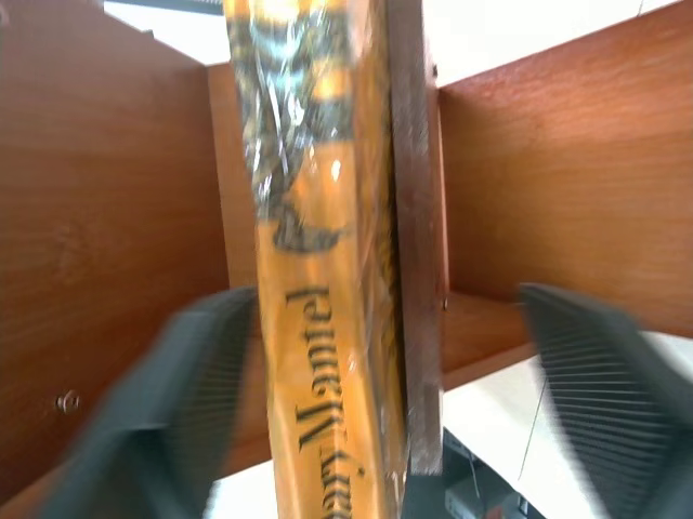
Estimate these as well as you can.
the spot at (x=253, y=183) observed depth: 3 inches.
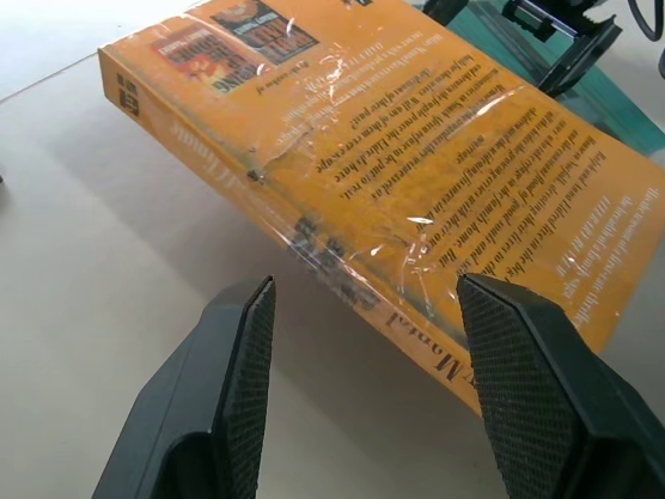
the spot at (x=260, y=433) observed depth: 3 inches.
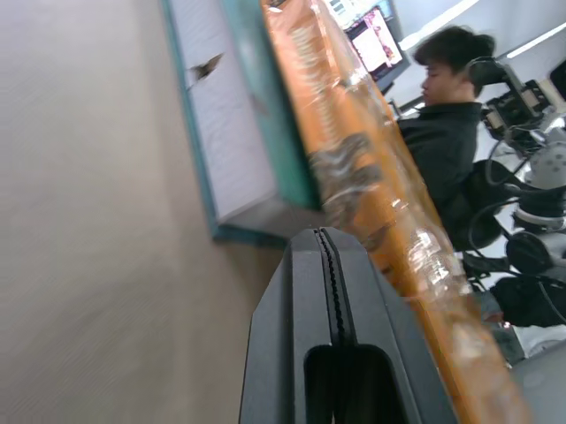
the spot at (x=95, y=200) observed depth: 4 inches.
